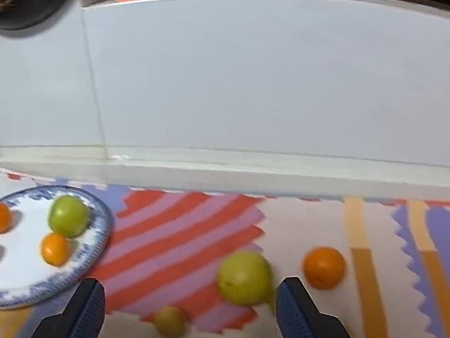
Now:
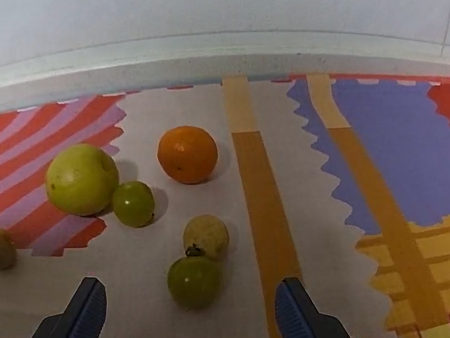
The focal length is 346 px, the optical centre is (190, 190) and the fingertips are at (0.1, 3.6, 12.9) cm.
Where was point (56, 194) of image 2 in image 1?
[229, 290]
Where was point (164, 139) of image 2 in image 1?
[309, 255]
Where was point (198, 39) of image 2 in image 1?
[328, 161]
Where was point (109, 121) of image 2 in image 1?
[250, 220]
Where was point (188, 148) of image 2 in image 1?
[328, 266]
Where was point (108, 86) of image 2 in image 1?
[250, 187]
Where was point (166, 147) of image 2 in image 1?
[311, 262]
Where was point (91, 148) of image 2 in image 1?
[257, 255]
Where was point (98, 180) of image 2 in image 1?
[262, 282]
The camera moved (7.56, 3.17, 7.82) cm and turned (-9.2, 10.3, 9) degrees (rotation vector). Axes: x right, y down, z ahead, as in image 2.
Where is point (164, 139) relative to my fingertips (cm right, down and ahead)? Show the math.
Match in image 1: (309, 255)
Lens distortion: too large to triangulate
Depth ≈ 23.9 cm
Right of the camera = (x − centre x) × depth ÷ focal length = (164 − 190) × 23.9 ÷ 346 = -1.8 cm
Down from the camera = (y − centre y) × depth ÷ focal length = (139 − 190) × 23.9 ÷ 346 = -3.5 cm
From the fingertips = (right, down, depth) − fingertips = (-1.8, -3.5, 23.9) − (0.1, 3.6, 12.9) = (-1.9, -7.1, 11.0) cm
Would the fingertips close on that exact spot? no
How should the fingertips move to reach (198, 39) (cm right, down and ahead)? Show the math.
Match in image 1: (328, 161)
Lens distortion: too large to triangulate
Depth ≈ 32.2 cm
Right of the camera ≈ 0.9 cm
Down from the camera ≈ -15.1 cm
From the fingertips = (right, down, depth) − fingertips = (0.9, -15.1, 32.2) − (0.1, 3.6, 12.9) = (0.8, -18.7, 19.3) cm
Would the fingertips close on that exact spot? no
